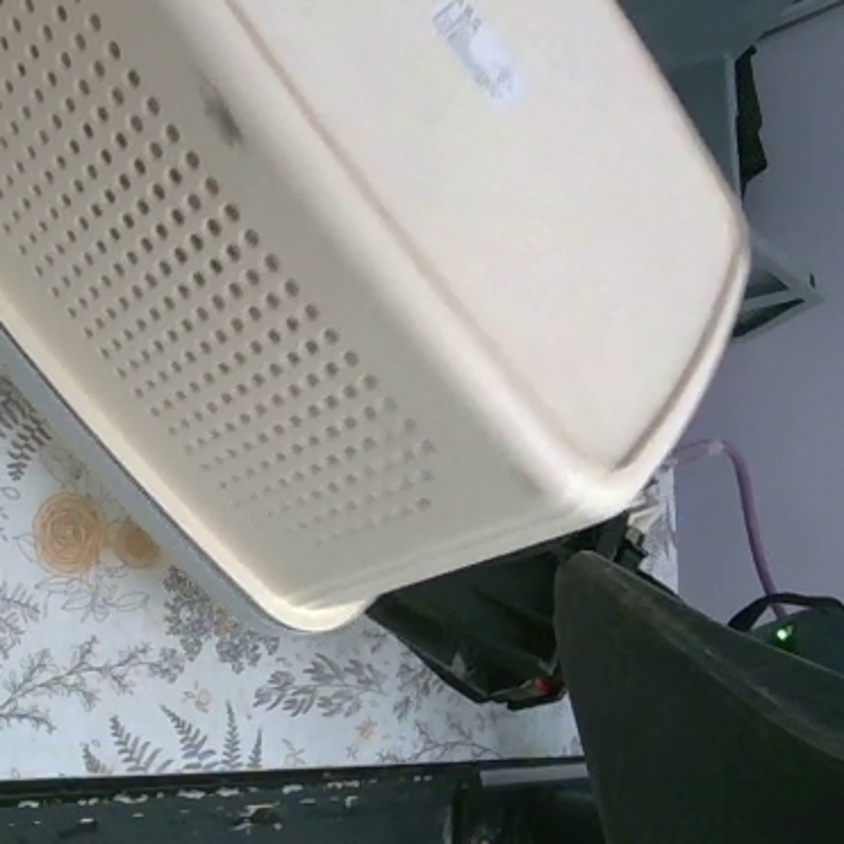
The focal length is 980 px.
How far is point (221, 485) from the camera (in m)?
0.403
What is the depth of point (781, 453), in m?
0.922
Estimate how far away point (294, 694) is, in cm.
55.8
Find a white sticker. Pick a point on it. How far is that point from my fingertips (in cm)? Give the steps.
Where the fingertips would meet: pixel (277, 570), depth ≈ 14.9 cm
White sticker: pixel (465, 28), depth ≈ 33.4 cm
Ahead = object depth − fingertip depth = 33.4 − 14.9 = 18.5 cm
Right of the fingertips ≈ 6.2 cm
Down from the fingertips ≈ -16.2 cm
Total distance = √(ahead² + right² + down²) = √(18.5² + 6.2² + (-16.2)²) = 25.4 cm
